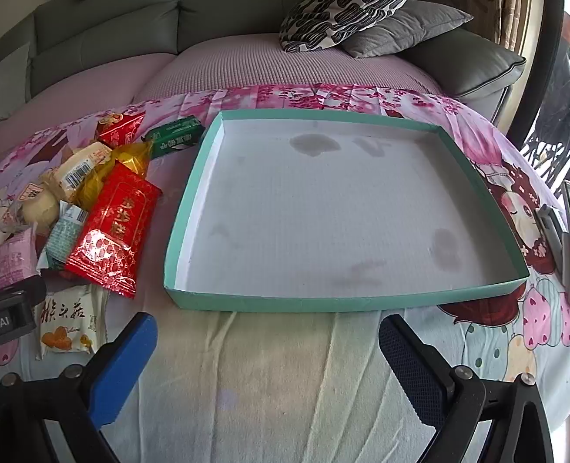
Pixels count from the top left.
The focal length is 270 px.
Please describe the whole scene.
A shallow white tray with a teal rim sits empty on a table covered with a patterned cloth, with a pile of wrapped snacks to its left. Two dark gripper fingers reach in from the bottom of the view. Behind the table is a sofa with a pink striped seat and grey cushions.
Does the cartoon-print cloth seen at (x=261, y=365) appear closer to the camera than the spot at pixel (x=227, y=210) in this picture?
Yes.
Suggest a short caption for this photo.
Robot gripper facing a tabletop in a living room
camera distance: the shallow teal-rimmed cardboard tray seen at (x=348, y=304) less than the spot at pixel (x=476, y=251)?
Yes.
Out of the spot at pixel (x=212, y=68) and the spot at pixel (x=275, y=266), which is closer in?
spot at pixel (x=275, y=266)
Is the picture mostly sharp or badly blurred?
Mostly sharp
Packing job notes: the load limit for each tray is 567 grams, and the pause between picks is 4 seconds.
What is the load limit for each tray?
The load limit for each tray is 567 grams.
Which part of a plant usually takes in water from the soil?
The roots
